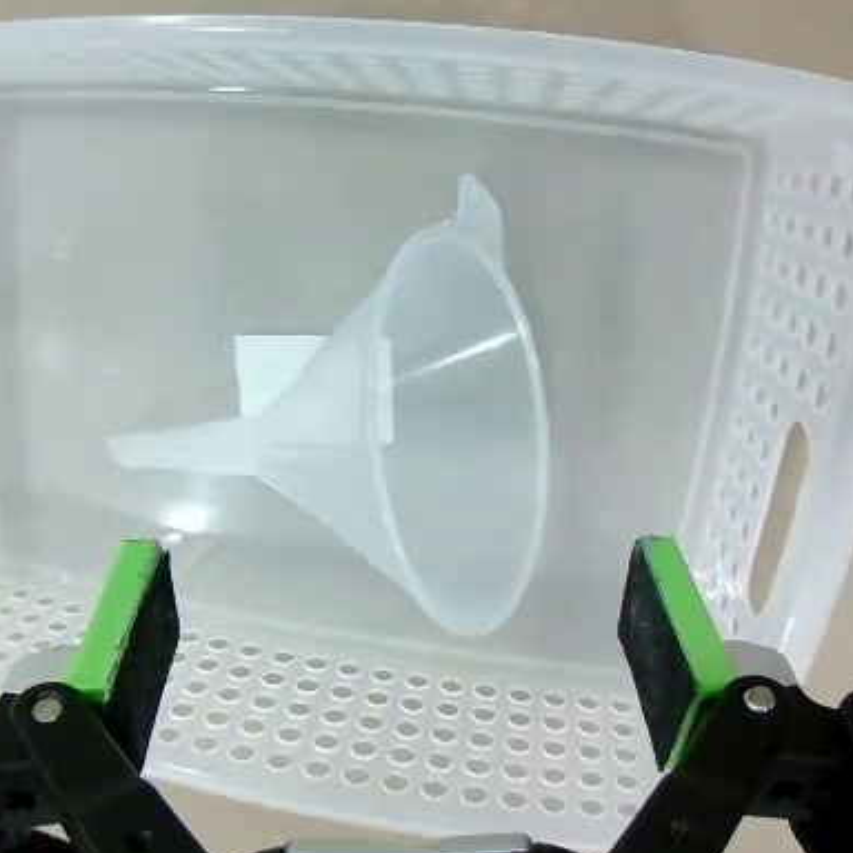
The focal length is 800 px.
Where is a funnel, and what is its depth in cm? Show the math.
Location: (436, 498)
Edges: (318, 350), (512, 610)
Size in pixels = sqrt((512 - 318)**2 + (610 - 350)**2) = 324 px
Real size ~ 10.9 cm
Distance = focal length * real size / size in pixels = 800 * 10.9 / 324 = 26.9 cm
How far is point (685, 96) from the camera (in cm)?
16.1
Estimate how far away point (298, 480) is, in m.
0.264
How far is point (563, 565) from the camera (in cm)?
25.5
